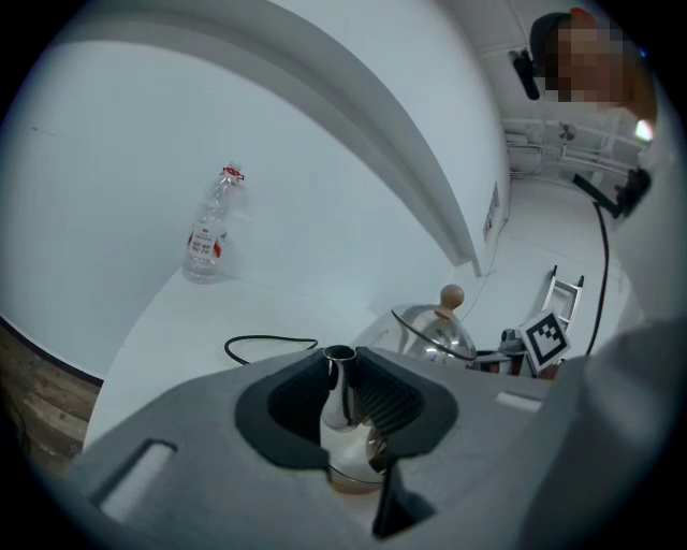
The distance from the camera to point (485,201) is 93.1 cm.
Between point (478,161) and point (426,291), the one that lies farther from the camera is point (426,291).
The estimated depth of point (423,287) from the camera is 109.3 cm.
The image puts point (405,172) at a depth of 63.6 cm.
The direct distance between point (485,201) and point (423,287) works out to 83.2 cm.
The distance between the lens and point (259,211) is 42.3 cm.
